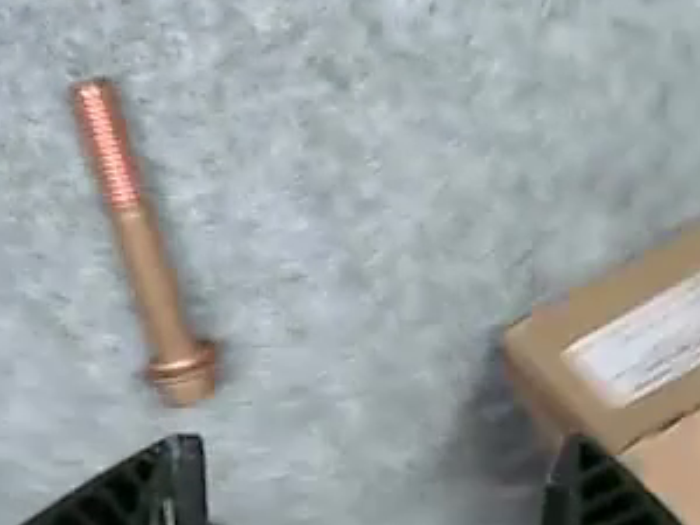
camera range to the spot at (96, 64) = 8.3 inches
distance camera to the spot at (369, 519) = 10.7 inches
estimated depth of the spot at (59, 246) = 8.8 inches
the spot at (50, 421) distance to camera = 9.4 inches
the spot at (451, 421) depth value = 10.5 inches
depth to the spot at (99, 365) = 9.3 inches
